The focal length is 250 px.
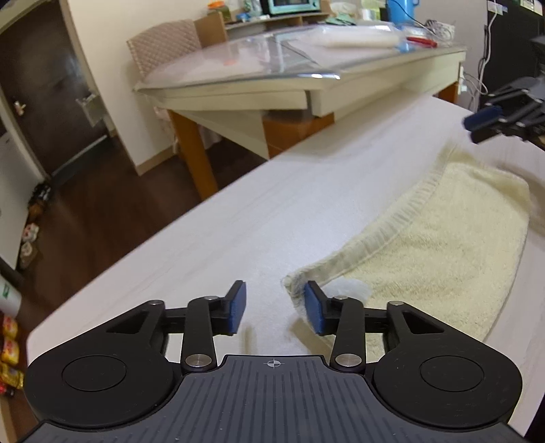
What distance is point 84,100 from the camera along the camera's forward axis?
178.9 cm

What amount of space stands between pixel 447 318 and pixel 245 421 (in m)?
0.18

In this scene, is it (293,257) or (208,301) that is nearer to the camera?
(208,301)

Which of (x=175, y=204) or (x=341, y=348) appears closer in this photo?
(x=341, y=348)

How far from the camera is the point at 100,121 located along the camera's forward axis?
2.16m

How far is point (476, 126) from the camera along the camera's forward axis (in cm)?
22.9

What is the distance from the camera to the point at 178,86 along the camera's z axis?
14.12 inches

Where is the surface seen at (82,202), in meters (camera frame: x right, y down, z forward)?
(-1.521, -0.182, 1.614)

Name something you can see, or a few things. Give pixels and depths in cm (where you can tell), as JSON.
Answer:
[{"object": "glass-topped dining table", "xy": [307, 78]}, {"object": "chair", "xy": [164, 44], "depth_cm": 110.3}, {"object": "cream terry towel", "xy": [439, 249], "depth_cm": 18.7}, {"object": "white table", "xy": [238, 225], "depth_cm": 25.1}]

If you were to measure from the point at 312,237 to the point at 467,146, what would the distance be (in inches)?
11.10

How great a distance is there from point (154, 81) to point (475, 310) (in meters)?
0.67

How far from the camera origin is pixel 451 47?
0.49 m

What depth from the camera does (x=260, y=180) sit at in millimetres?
294

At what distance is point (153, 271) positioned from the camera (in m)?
0.23

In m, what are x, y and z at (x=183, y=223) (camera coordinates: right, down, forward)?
(-0.098, -0.002, 0.268)

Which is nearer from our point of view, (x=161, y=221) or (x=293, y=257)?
(x=293, y=257)

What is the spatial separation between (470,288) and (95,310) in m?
0.35

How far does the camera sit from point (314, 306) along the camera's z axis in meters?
0.11
